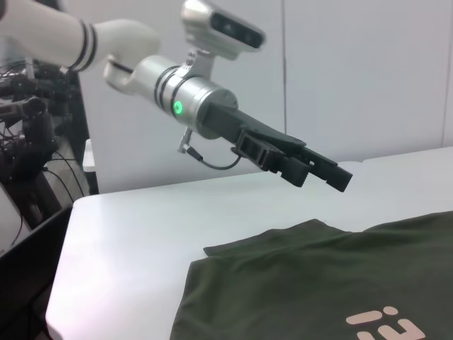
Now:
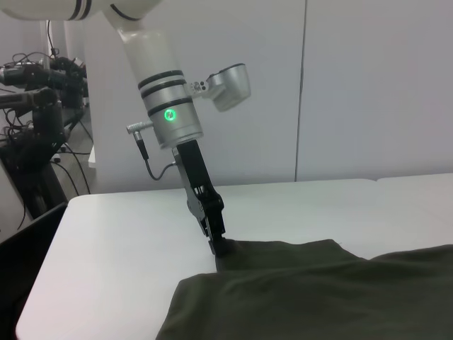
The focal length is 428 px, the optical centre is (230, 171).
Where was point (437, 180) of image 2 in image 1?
[418, 157]
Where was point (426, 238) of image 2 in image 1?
[411, 209]
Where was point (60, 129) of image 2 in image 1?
[51, 137]
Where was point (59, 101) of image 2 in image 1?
[46, 110]
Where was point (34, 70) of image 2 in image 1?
[21, 80]
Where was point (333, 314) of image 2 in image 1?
[333, 279]
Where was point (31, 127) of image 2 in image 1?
[22, 136]
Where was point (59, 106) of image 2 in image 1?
[47, 114]
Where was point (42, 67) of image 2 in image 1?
[27, 77]
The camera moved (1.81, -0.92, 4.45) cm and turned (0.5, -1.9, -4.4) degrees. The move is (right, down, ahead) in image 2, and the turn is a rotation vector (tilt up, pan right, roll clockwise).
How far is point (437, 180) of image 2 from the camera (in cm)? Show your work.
Same point in image 1: (418, 157)
Lens distortion: small
Without the rotation = (418, 157) rotated by (-0.5, 1.9, 4.4) degrees = (436, 176)
Shift in y = 176 - 180 = -4 px, too small to triangulate
Depth by eye ≈ 88.4 cm
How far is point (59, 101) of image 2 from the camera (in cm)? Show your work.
Same point in image 1: (46, 110)
Lens distortion: small
Without the rotation = (46, 110) rotated by (-0.5, 1.9, 4.4) degrees = (68, 101)
Shift in x = 68 - 59 = 9 px, too small to triangulate
Depth by eye ≈ 142.9 cm
